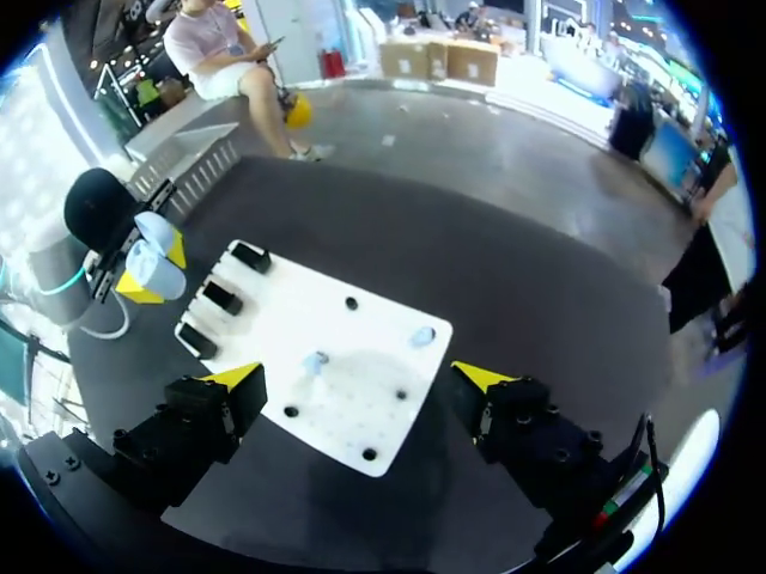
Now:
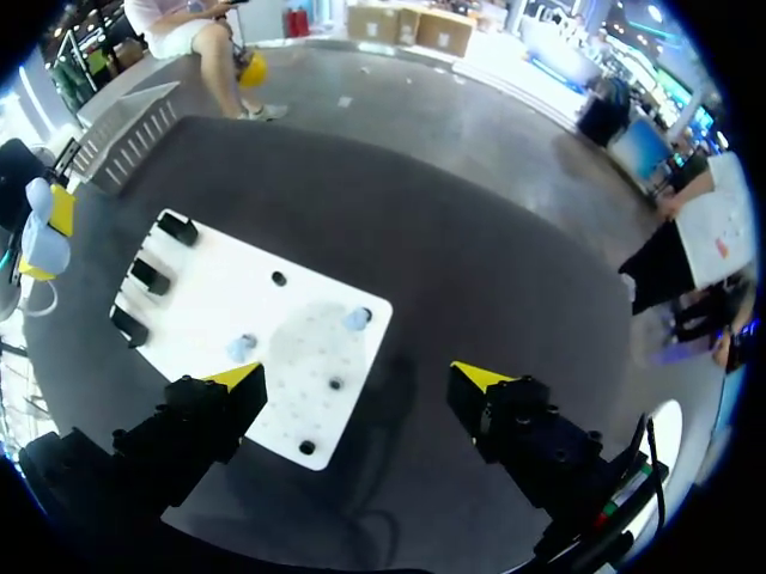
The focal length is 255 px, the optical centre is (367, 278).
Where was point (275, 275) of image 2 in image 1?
[349, 300]
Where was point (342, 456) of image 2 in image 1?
[405, 463]
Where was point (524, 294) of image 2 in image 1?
[567, 312]
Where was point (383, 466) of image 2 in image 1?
[439, 473]
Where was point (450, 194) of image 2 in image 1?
[497, 225]
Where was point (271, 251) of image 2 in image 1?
[340, 279]
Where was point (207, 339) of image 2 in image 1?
[280, 355]
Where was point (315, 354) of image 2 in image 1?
[383, 368]
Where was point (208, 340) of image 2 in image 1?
[281, 356]
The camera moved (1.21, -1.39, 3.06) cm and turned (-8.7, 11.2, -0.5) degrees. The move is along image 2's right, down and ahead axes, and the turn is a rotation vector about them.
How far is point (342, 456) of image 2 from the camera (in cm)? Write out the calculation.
Same point in image 1: (405, 463)
Lens distortion: too large to triangulate
Estimated depth ≈ 17.1 cm
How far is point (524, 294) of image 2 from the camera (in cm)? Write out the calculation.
Same point in image 1: (567, 312)
Lens distortion: too large to triangulate
Estimated depth ≈ 22.2 cm
